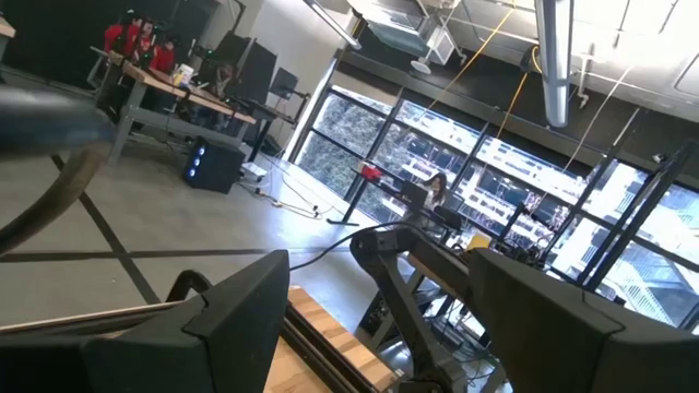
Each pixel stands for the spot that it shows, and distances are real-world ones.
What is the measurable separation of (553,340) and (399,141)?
16.182 feet

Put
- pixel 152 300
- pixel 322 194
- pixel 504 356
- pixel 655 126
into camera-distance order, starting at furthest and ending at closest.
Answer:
pixel 322 194, pixel 655 126, pixel 152 300, pixel 504 356

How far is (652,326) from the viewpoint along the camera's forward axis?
0.199ft

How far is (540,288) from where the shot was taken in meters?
0.076

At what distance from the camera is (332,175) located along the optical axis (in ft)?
17.304

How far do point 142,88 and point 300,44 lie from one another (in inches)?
96.82

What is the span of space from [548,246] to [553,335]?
4.337 m

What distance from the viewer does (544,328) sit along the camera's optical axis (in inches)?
2.86

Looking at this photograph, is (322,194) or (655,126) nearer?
(655,126)

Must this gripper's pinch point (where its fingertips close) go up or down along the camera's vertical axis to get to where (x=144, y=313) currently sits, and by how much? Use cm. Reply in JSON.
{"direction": "down", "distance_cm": 16.3}

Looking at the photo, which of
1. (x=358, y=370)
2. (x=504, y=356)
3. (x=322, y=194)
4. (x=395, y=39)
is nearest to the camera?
(x=504, y=356)

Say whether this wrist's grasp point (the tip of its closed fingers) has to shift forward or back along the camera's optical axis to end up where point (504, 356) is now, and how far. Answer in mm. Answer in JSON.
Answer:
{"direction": "back", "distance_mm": 22}

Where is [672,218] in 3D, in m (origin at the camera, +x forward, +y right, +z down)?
(3.467, 3.173, 0.187)

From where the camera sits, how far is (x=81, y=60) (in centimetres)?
338.9

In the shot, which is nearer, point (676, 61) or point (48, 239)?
point (48, 239)

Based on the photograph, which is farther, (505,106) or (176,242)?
(505,106)

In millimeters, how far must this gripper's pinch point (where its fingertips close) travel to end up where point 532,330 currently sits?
45

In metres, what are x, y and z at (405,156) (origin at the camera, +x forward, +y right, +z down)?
(4.818, 0.732, -0.589)

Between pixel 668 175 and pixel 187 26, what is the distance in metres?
4.284

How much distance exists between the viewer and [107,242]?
207.5cm

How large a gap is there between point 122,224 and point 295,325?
2.125 metres

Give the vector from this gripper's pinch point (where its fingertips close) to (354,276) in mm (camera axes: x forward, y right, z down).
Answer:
(3300, 15, 719)

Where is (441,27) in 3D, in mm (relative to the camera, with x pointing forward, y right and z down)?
(4145, 1059, -2028)

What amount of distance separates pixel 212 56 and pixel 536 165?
3762 mm

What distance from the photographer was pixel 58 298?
1557 millimetres

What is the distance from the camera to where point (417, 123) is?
480.6 cm

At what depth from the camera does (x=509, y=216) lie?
160.62 inches
